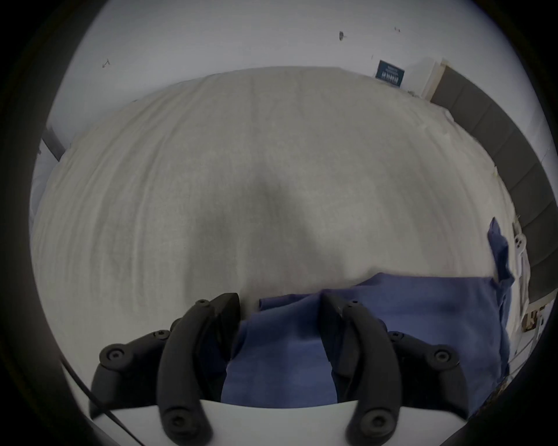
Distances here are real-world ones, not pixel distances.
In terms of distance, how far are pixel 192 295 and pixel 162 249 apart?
0.152 ft

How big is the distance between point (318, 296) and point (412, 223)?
12.4 cm

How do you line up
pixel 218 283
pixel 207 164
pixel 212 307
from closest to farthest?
pixel 212 307 → pixel 218 283 → pixel 207 164

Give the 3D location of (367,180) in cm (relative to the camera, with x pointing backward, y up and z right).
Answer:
(-15.3, 4.5, 9.2)

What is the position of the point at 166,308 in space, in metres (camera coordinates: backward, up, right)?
(-0.093, -0.063, -0.084)

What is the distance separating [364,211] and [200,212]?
0.471ft

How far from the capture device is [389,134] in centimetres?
20.6

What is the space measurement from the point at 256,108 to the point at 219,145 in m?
0.104

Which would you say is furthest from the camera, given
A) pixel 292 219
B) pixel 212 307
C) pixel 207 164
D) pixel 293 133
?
pixel 293 133

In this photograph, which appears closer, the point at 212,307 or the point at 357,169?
the point at 212,307

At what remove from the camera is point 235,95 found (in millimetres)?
241

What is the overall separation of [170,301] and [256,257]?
0.244 feet

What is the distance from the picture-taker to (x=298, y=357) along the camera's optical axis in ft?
0.313

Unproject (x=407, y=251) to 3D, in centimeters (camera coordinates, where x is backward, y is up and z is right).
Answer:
(-12.2, -2.6, 11.9)

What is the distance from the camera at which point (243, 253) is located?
0.115 metres

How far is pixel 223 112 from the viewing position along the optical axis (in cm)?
20.4

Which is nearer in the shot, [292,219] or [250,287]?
[250,287]

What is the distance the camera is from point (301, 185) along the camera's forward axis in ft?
0.473

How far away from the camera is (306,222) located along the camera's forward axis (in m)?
0.128

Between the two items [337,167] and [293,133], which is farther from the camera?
[293,133]

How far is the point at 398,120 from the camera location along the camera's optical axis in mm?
243

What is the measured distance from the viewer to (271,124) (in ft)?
0.615

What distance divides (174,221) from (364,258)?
16.0cm
